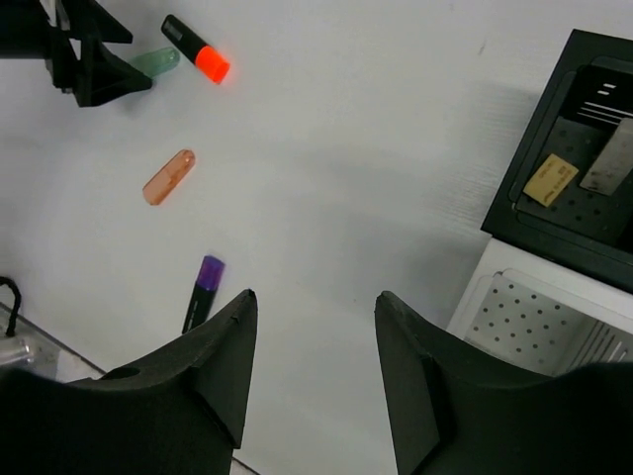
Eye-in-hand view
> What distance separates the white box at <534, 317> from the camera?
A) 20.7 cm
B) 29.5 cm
B
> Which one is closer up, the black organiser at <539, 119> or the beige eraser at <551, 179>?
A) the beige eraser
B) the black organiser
B
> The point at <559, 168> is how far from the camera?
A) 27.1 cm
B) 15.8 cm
A
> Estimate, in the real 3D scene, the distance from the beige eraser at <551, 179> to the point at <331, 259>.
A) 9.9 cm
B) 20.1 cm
B
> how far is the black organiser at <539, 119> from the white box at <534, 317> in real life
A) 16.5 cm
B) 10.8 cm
A
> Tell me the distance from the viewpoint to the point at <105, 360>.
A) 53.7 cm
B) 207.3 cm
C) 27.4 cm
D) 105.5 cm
A
